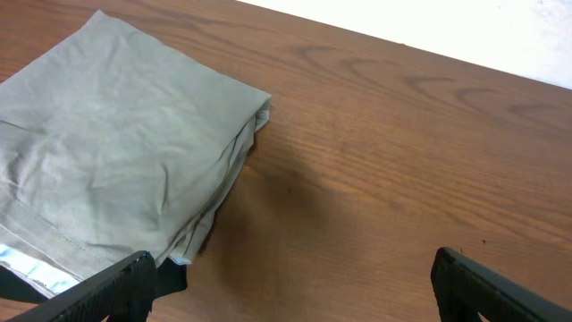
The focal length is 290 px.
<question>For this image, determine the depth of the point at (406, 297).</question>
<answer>In this image, the depth of the point at (406, 297) is roughly 31.1 centimetres.</answer>
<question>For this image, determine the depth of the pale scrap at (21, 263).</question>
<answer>In this image, the depth of the pale scrap at (21, 263) is roughly 21.7 centimetres.</answer>
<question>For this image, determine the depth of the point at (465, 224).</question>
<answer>In this image, the depth of the point at (465, 224) is roughly 37.0 centimetres.</answer>
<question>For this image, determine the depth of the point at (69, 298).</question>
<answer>In this image, the depth of the point at (69, 298) is roughly 6.3 centimetres.</answer>
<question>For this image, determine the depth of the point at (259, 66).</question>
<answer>In this image, the depth of the point at (259, 66) is roughly 45.8 centimetres.</answer>
